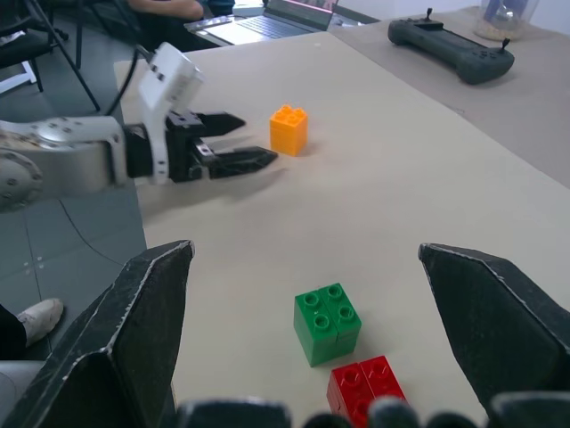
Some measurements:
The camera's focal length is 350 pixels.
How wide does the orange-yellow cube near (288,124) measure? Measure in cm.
Approx. 4.0 centimetres
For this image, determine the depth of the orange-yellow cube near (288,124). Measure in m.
Approx. 0.358 metres
